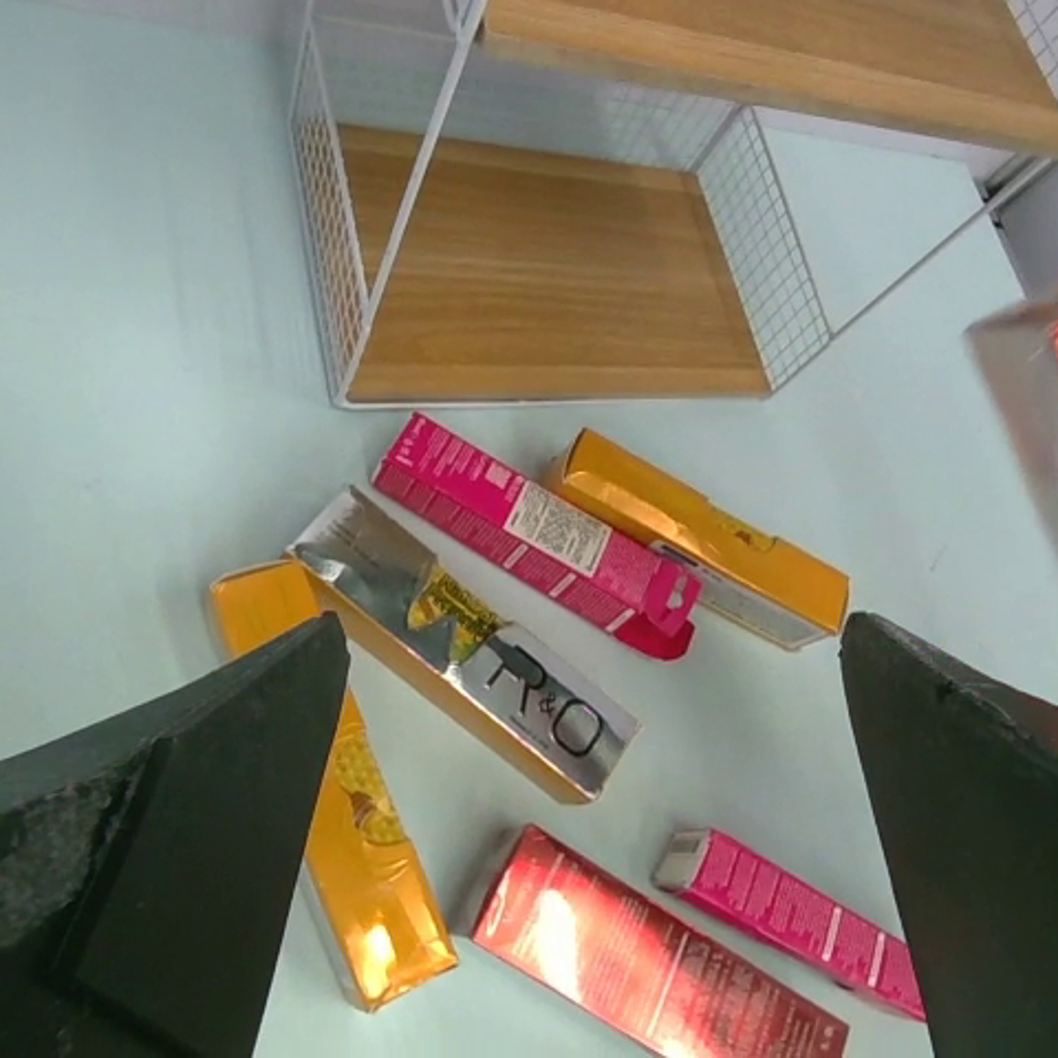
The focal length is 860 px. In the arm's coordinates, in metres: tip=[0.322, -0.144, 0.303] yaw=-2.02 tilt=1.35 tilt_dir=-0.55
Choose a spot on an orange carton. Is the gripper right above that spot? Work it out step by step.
Orange carton: at (765, 583)
Where the gripper would land: (351, 814)
Gap right in the image: about 0.214 m
Gap up in the image: about 0.138 m
Image right, in the arm's axes = (cos(yaw), sin(yaw)) = (cos(-2.02), sin(-2.02)) = (-0.434, -0.901)
Image up, in the arm's axes = (-sin(yaw), cos(yaw)) = (0.901, -0.434)
Move = gap right * image right + gap up * image up = 0.214 * (-0.434, -0.901) + 0.138 * (0.901, -0.434) = (0.031, -0.253) m
Target = tip + move = (0.322, -0.144) + (0.031, -0.253) = (0.353, -0.397) m
Distance to move = sqrt(0.031^2 + (-0.253)^2) = 0.255 m
Lined up (within 0.02 m)? 0.255 >= 0.02, so no
